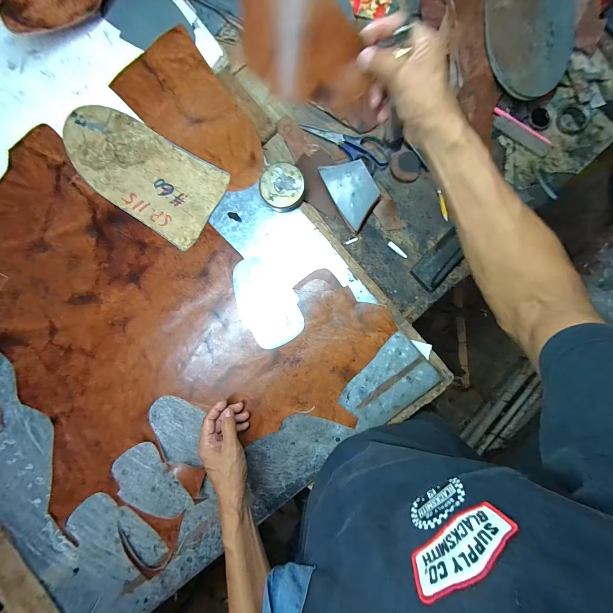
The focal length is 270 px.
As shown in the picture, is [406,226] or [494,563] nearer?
[494,563]

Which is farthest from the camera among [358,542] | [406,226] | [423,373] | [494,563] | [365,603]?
[406,226]

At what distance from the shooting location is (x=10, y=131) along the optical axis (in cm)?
46.4

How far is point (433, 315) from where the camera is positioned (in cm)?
130.9

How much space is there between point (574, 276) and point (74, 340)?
0.72 meters

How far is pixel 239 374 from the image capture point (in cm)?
46.6

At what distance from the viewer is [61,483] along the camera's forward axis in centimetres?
47.2

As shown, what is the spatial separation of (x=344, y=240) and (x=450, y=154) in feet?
0.76

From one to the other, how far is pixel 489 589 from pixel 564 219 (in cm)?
174.2

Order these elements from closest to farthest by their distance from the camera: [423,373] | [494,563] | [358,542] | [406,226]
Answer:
[494,563] → [358,542] → [423,373] → [406,226]

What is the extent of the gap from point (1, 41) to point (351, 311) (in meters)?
0.74

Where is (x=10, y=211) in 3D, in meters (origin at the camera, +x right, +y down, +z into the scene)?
(-0.508, -0.164, 0.459)

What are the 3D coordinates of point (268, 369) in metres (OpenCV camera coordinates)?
(-0.066, 0.110, 0.467)

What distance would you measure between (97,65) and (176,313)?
0.45 m

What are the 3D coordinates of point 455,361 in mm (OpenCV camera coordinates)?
(762, 283, 1365)

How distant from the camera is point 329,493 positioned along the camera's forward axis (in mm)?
354

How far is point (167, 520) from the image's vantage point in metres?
0.46

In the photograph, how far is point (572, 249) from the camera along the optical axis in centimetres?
134.1

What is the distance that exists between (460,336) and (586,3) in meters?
1.14

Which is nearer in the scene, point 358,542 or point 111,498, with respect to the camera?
point 358,542

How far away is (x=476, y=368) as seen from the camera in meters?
1.33

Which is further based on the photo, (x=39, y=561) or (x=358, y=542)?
(x=39, y=561)

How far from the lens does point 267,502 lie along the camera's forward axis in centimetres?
46.0
